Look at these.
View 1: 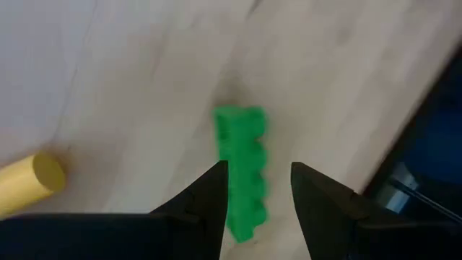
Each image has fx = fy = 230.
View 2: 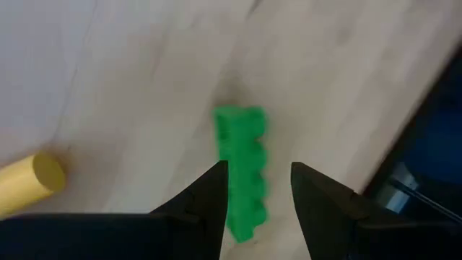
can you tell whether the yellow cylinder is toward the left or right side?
left
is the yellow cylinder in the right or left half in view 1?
left
